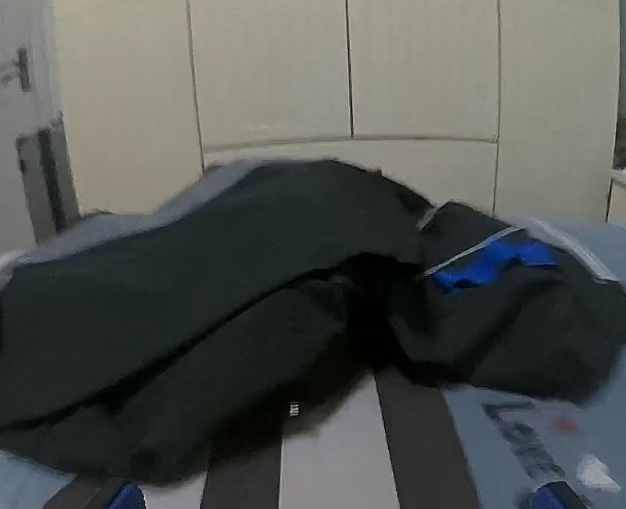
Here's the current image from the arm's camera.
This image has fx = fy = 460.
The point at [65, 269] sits 33.4 cm from the camera.
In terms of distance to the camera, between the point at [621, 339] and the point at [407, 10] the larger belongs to the point at [407, 10].
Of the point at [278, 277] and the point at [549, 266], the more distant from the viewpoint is the point at [549, 266].
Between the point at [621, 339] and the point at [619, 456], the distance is 11.9 cm.
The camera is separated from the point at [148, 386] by 24.1 cm.
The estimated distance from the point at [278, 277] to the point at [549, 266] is 19.3 cm.
